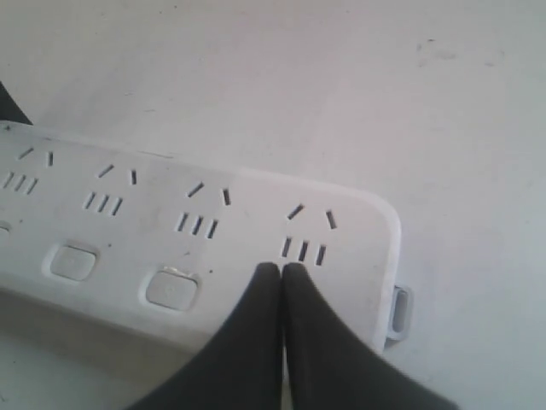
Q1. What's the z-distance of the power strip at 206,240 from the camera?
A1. 5.6 in

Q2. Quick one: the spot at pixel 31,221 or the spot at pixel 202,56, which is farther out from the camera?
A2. the spot at pixel 202,56

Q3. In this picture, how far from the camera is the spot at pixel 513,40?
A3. 9.0 in

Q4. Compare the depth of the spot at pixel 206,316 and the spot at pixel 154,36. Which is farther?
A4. the spot at pixel 154,36

